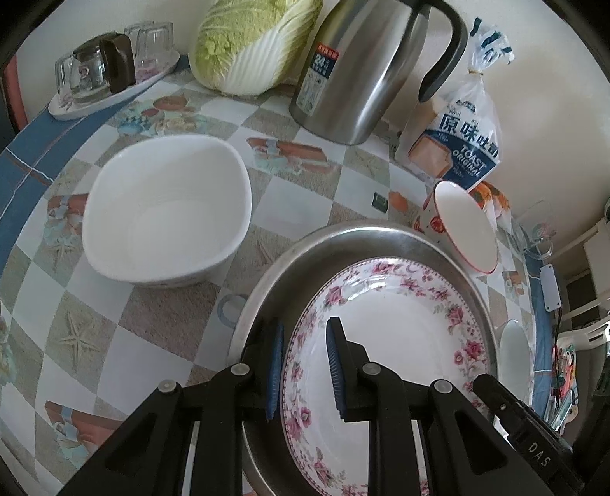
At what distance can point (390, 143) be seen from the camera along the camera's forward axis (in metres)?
0.35

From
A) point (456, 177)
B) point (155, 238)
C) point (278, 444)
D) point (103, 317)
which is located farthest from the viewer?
point (456, 177)

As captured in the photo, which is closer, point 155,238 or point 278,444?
point 278,444

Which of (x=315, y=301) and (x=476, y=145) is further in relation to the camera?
(x=476, y=145)

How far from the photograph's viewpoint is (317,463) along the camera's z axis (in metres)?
0.09

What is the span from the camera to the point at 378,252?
166 mm

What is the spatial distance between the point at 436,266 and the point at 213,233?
18.8 cm

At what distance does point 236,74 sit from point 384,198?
24.1 centimetres

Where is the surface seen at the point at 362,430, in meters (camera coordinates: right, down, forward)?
(0.039, 0.120, 0.121)

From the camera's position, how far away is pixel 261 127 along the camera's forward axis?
266 millimetres

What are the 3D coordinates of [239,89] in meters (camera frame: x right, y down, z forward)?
(-0.086, -0.213, 0.258)

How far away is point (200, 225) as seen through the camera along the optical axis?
185 millimetres

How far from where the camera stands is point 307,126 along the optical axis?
0.29 m

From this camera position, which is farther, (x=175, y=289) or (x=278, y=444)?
(x=175, y=289)

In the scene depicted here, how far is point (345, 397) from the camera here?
0.07 m

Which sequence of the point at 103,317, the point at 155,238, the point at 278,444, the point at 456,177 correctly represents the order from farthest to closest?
the point at 456,177 > the point at 155,238 > the point at 103,317 > the point at 278,444

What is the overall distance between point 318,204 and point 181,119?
0.665ft

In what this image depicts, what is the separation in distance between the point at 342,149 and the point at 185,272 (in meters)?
0.26

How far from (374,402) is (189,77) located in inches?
17.90

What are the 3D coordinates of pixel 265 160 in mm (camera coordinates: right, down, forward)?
(-41, -93, 240)

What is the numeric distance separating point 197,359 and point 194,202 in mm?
130

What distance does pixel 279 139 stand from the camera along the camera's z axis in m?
0.26

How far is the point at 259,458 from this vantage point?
0.08 meters
